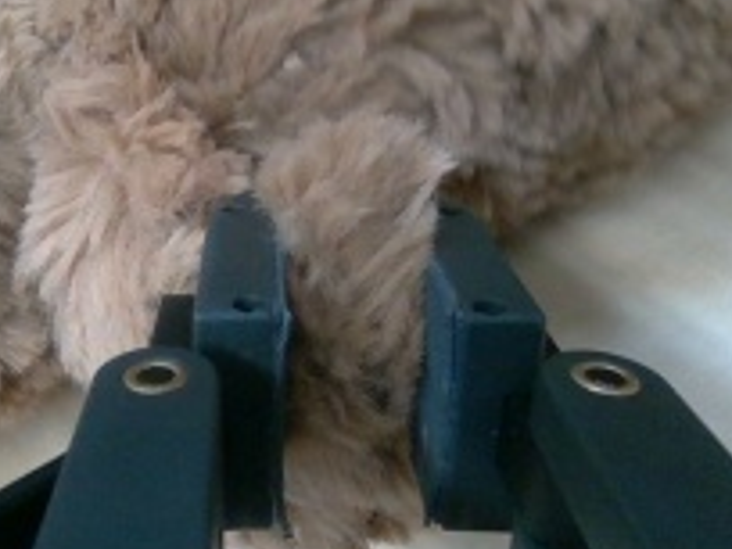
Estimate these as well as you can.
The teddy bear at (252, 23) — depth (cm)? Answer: 12.3cm, roughly.
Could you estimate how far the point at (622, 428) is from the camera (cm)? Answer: The camera is 7.0cm from the point at (622, 428).
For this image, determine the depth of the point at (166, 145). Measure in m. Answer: Looks like 0.117m.
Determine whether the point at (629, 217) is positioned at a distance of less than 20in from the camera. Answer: Yes.
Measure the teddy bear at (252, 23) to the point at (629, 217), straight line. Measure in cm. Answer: Somewhere around 9.9cm.
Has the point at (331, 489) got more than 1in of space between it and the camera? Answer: Yes.
